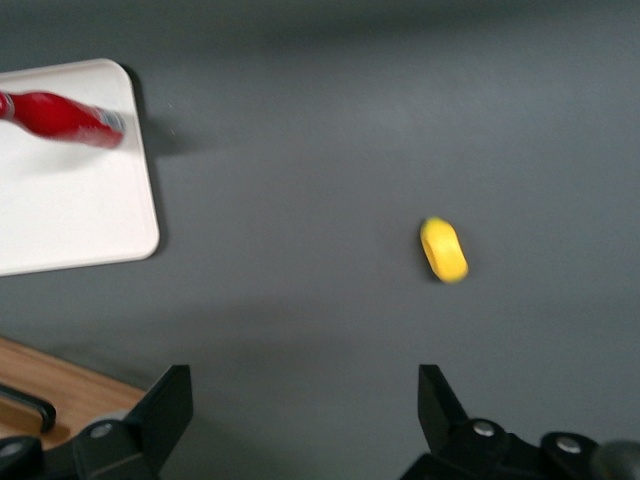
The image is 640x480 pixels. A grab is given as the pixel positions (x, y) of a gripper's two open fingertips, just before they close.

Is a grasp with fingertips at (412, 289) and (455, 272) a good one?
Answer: No

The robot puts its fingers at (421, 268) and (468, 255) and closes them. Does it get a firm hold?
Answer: Yes

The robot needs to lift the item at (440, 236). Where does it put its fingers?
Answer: [[418, 257], [461, 241]]

